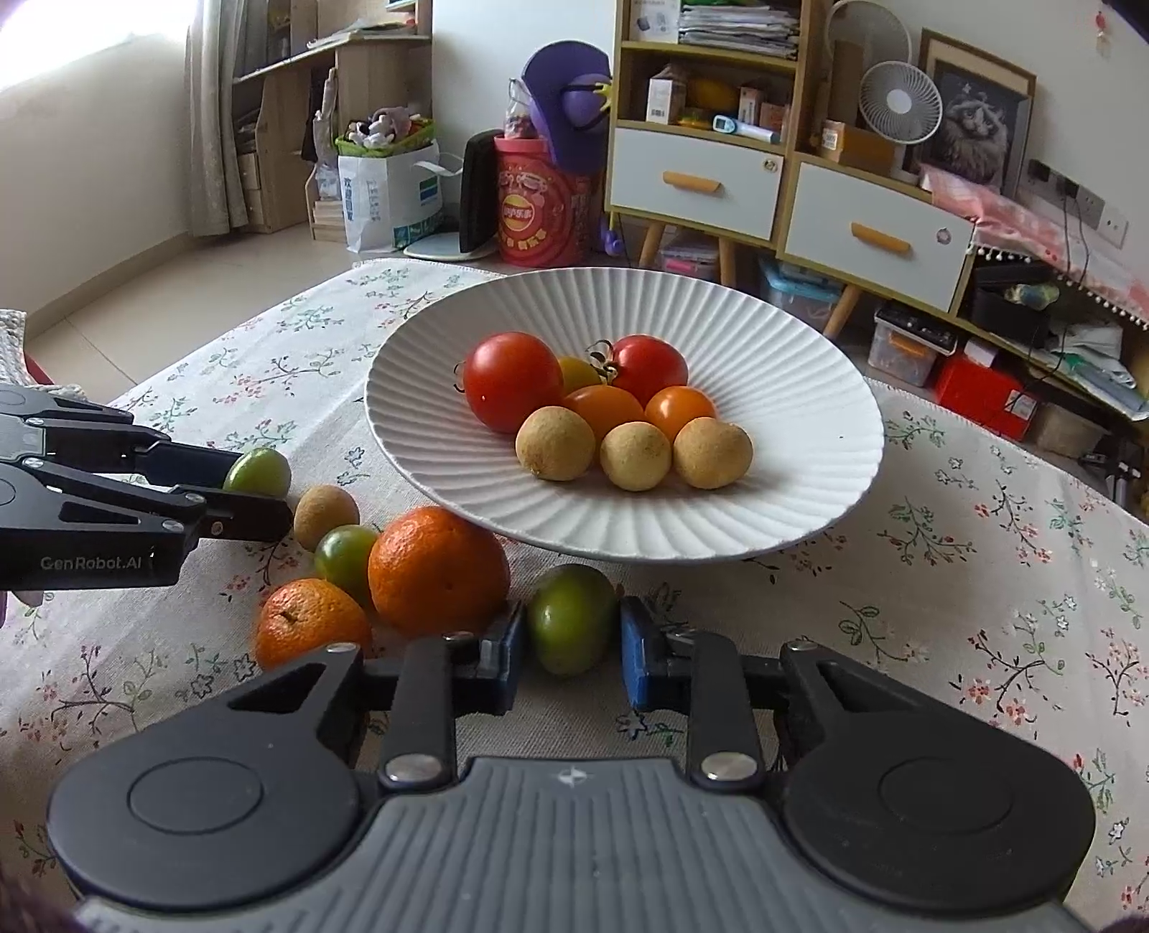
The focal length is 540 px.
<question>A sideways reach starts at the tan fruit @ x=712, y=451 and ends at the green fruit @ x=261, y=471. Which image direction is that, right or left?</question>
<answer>Left.</answer>
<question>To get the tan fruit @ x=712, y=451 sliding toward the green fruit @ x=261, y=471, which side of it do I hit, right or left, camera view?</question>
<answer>Right.</answer>
